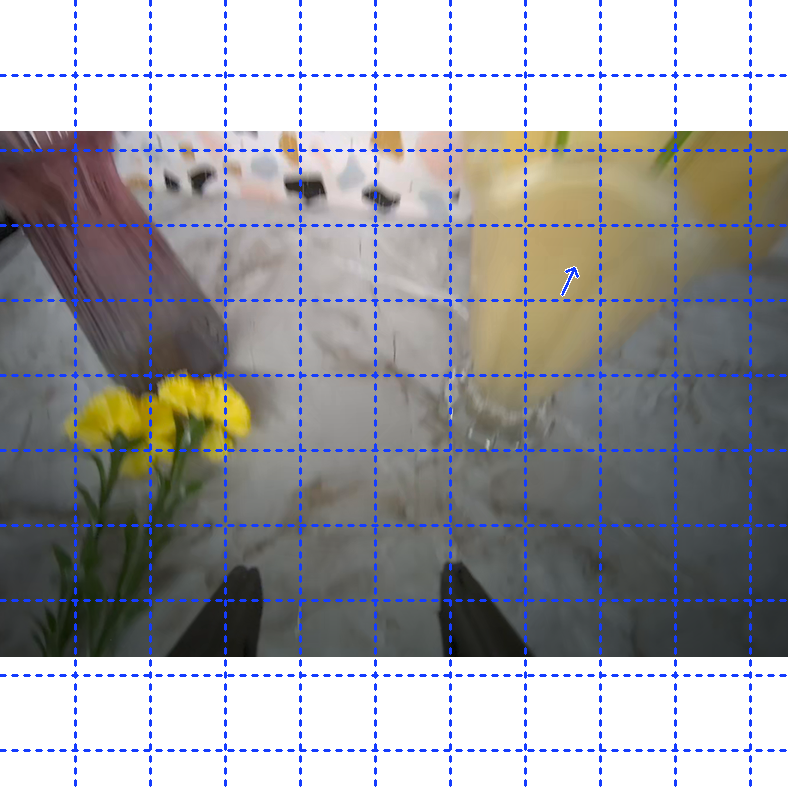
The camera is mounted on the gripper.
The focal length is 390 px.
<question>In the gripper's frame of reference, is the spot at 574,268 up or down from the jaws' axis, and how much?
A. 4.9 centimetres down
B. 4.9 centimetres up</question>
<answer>B.</answer>
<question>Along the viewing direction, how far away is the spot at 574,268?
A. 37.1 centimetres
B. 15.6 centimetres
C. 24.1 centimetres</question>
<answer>B.</answer>
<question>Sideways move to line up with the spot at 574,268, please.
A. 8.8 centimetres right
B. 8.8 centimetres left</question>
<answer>A.</answer>
